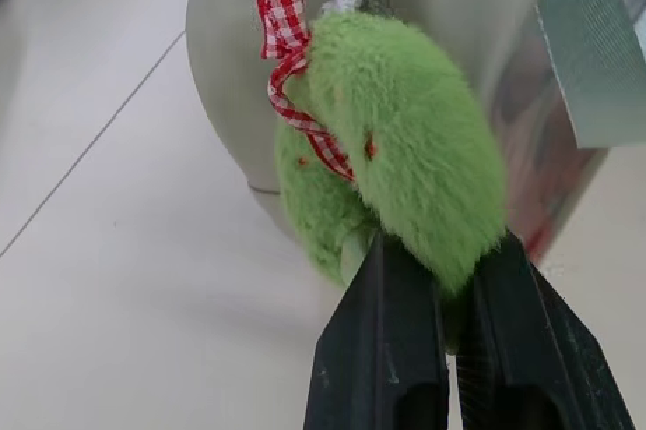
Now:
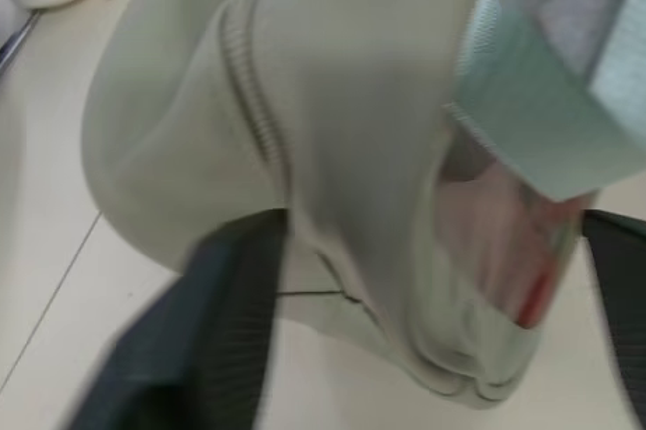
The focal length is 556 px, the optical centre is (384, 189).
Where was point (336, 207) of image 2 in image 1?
moved
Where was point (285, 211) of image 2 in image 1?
moved
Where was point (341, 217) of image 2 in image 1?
moved
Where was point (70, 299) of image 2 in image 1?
[55, 216]
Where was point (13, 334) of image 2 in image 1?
out of view
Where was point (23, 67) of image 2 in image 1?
out of view
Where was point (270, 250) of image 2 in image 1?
on the gripper
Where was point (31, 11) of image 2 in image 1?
out of view
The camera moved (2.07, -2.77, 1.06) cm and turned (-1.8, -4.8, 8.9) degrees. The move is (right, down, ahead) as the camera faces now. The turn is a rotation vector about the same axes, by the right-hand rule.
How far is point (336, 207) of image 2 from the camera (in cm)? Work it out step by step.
Same point in image 1: it moved, so can't triangulate
Depth by eye ~ 9.9 cm
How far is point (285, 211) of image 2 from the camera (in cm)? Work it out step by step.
Same point in image 1: it moved, so can't triangulate
Depth by eye ~ 10.5 cm
